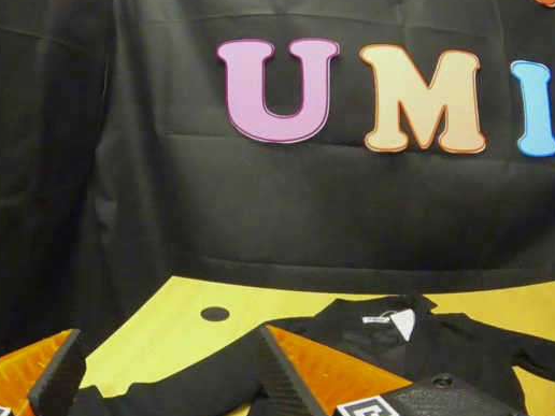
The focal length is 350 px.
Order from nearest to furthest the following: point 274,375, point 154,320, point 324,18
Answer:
point 274,375
point 154,320
point 324,18

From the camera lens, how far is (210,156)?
83.0 centimetres

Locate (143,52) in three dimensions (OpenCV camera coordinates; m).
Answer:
(-0.357, -0.504, 0.816)

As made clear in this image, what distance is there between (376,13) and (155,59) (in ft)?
2.040

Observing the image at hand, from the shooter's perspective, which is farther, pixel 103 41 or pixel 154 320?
pixel 103 41

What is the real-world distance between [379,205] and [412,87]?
32.2 cm

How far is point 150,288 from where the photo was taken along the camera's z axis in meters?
0.929

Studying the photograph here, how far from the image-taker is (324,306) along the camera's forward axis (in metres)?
0.621

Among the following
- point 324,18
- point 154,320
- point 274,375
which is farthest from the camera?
point 324,18

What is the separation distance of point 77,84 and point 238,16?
0.465 m

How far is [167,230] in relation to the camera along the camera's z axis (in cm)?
88.5

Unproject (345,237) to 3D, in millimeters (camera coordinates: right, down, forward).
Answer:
(171, 82, 833)

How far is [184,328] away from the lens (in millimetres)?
510

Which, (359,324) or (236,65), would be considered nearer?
(359,324)

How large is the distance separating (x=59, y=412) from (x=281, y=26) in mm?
895

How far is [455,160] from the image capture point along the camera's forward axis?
740 millimetres

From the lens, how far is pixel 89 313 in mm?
790

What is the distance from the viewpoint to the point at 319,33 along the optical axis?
73.1cm

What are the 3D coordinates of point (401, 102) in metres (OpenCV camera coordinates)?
(0.307, -0.261, 0.734)

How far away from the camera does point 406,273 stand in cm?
83.4

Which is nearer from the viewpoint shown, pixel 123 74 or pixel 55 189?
pixel 55 189

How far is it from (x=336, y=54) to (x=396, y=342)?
27.04 inches

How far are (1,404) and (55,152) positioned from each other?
713mm
